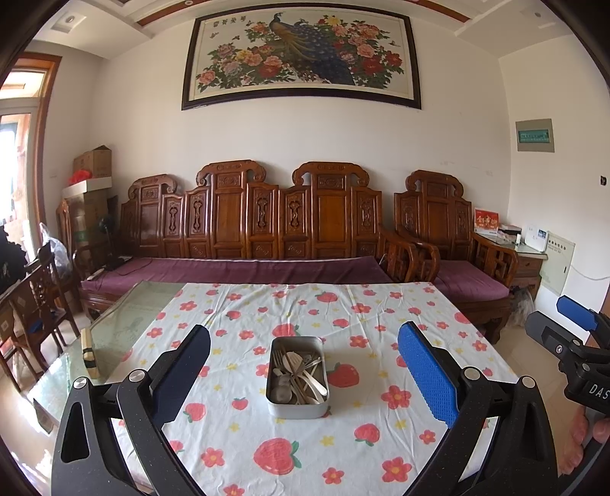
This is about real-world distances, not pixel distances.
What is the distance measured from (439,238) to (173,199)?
2029 mm

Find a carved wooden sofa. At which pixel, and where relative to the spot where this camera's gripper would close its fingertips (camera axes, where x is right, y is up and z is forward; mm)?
(267, 236), offset (-250, 189, 1431)

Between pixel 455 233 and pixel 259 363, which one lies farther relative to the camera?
pixel 455 233

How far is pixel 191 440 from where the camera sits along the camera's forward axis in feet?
1.01

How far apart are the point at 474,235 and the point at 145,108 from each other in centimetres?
289.1

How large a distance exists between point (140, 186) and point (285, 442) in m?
2.00

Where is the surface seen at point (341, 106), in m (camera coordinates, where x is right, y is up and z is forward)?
(0.261, 1.078, 1.380)

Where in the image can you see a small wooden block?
(89,352)

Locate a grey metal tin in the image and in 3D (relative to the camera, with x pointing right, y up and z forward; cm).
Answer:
[298,410], at (-1.1, -28.0, 37.2)

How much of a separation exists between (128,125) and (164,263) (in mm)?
1344

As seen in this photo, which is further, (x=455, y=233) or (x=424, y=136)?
(x=455, y=233)

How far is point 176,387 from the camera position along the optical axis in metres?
0.07

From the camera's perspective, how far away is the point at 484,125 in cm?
132.2

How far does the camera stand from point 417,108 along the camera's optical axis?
4.373 feet

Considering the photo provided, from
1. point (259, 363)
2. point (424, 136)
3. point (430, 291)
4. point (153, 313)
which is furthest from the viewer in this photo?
point (424, 136)

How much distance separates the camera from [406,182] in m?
1.52

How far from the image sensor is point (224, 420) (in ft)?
1.21

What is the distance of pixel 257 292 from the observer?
888 mm

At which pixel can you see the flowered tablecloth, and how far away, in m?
(373, 305), 0.795 m

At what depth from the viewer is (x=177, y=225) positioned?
1.56 metres

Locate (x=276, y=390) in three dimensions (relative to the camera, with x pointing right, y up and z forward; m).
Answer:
(-0.060, -0.280, 0.447)
